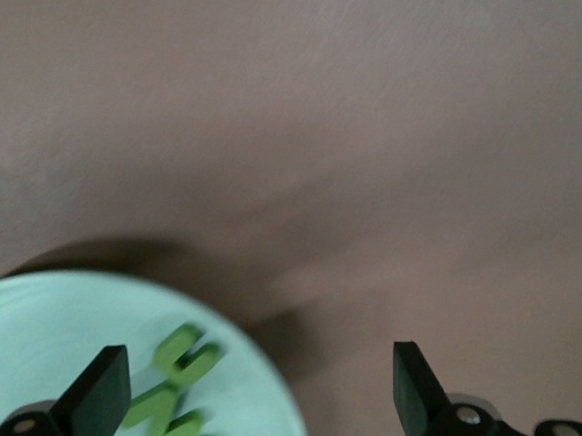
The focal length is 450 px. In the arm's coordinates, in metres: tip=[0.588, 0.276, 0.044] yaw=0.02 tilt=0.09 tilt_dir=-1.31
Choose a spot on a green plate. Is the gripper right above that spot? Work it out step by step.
Green plate: pixel (7, 343)
Going straight down, the gripper lands at: (265, 290)
Error right in the picture ≈ -0.120 m
Error up in the picture ≈ -0.021 m
Picture right, in the arm's axes = (cos(yaw), sin(yaw)) = (cos(0.02), sin(0.02)) = (1.000, 0.020)
Picture up, in the arm's axes = (-sin(yaw), cos(yaw)) = (-0.020, 1.000)
Move = error right · picture right + error up · picture up = -0.120 · (1.000, 0.020) + (-0.021) · (-0.020, 1.000) = (-0.120, -0.023) m
Target = tip + move = (0.588, 0.276) + (-0.120, -0.023) = (0.468, 0.253) m
Length of the move = √((-0.120)² + (-0.023)²) = 0.122 m
Lined up (within 0.02 m)? 0.122 ≥ 0.02, so no
